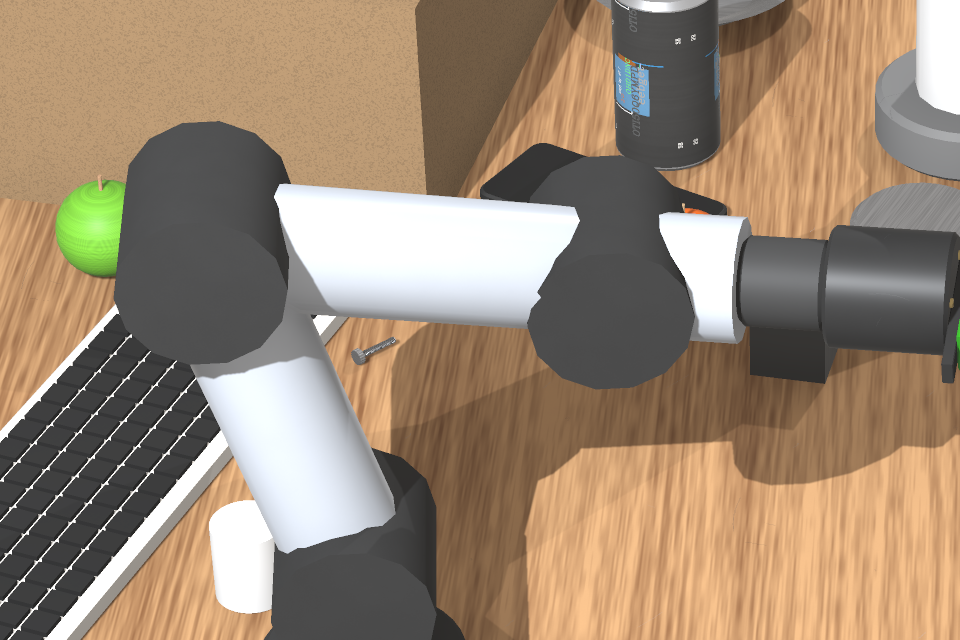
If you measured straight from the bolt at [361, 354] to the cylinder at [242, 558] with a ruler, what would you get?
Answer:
0.24 m
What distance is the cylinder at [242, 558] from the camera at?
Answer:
2.39 m
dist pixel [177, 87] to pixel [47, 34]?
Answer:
0.09 m
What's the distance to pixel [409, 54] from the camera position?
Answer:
2.62 m
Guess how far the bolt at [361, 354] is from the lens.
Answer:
2.59 m
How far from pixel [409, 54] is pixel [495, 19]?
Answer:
0.17 m
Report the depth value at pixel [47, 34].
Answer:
2.68 m
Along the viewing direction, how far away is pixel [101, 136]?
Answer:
2.72 m
